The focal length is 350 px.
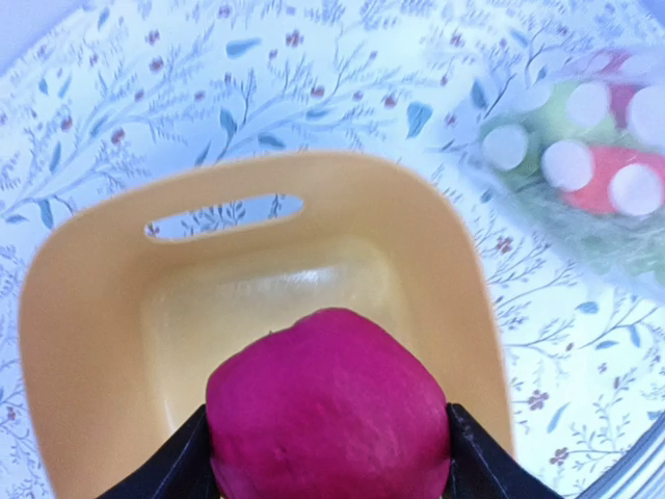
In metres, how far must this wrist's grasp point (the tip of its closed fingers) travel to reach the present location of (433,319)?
0.117

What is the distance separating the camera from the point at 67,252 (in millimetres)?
129

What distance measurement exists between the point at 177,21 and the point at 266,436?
355mm

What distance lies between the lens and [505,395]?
0.122 m

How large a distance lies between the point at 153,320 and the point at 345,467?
0.202m

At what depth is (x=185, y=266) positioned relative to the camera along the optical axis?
0.713 ft

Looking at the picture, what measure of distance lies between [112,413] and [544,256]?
311 millimetres

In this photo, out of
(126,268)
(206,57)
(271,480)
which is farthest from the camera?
(206,57)

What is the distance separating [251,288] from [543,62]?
322 millimetres

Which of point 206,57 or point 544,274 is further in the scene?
point 206,57

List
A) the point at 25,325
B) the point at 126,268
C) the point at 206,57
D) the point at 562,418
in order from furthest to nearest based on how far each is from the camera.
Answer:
the point at 206,57 > the point at 562,418 > the point at 126,268 > the point at 25,325

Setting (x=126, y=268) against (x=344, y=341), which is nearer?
(x=344, y=341)

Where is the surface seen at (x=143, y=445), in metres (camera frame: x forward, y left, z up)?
(0.179, 0.118, -0.127)

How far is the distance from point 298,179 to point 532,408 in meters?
0.236

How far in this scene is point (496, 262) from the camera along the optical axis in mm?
236

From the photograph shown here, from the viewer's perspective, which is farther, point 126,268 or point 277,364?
point 126,268

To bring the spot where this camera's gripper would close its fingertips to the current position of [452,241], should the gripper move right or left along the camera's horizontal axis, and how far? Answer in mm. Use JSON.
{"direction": "right", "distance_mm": 50}

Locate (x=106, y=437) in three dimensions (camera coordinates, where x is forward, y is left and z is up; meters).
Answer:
(0.151, 0.124, -0.107)

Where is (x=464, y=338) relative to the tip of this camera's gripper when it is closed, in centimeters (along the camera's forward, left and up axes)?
(6.0, -6.3, 0.8)

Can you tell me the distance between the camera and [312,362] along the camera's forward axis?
76mm

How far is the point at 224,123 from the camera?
255 millimetres

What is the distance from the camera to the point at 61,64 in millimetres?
274

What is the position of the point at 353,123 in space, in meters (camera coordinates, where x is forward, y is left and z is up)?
(0.253, -0.018, 0.090)

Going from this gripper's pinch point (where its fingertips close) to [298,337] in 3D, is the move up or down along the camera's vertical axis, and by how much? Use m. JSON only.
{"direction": "up", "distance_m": 0.030}

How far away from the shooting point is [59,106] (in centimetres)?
26.6

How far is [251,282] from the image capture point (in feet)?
0.760
